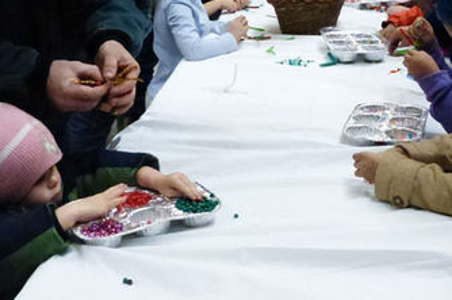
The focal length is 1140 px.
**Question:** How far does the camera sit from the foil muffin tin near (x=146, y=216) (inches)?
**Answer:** 69.9 inches

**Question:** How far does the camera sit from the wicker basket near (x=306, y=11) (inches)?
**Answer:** 117.8 inches

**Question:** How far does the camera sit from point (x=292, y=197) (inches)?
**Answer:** 74.3 inches

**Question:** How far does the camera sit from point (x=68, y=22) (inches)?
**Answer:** 79.7 inches

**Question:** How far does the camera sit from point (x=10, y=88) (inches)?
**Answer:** 70.9 inches

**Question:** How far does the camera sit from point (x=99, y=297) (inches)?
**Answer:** 62.7 inches

